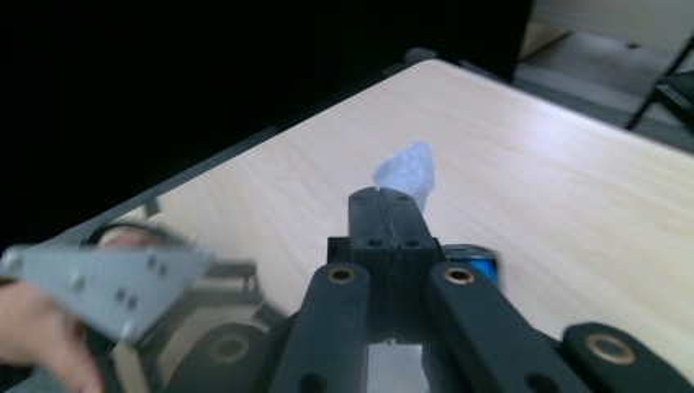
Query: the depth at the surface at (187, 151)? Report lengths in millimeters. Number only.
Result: 1201
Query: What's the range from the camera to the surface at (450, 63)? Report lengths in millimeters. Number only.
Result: 1667
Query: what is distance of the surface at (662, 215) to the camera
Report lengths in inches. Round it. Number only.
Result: 13
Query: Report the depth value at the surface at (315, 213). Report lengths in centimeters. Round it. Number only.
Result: 43
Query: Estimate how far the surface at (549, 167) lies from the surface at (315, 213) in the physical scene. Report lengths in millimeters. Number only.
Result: 277
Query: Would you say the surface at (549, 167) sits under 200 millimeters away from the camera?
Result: No
